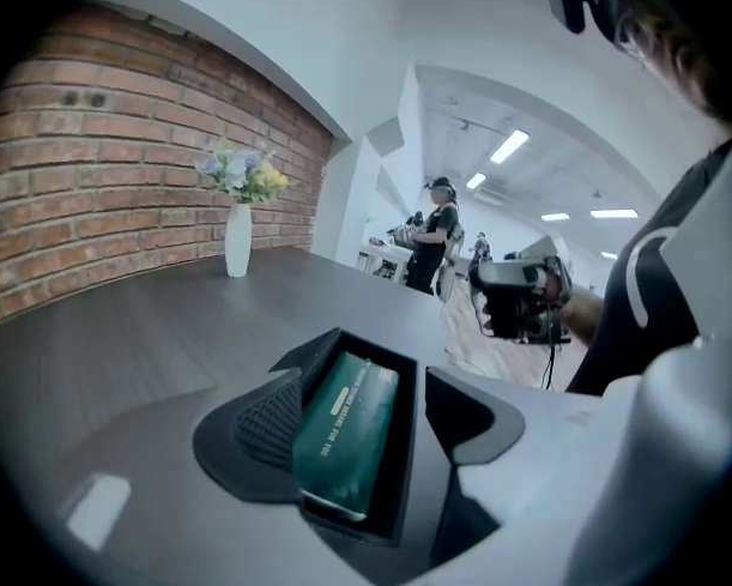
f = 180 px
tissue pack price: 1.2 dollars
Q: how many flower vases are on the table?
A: just one
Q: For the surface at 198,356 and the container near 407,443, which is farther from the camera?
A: surface at 198,356
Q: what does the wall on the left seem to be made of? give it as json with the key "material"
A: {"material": "brick"}
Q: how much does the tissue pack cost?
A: it costs 1.2 dollars.
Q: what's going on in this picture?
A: a green packet sits in a black box on a dark table between gripper jaws, with flowers by the wall and people wearing gear in a bright white room.
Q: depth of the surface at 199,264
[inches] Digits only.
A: 18.0
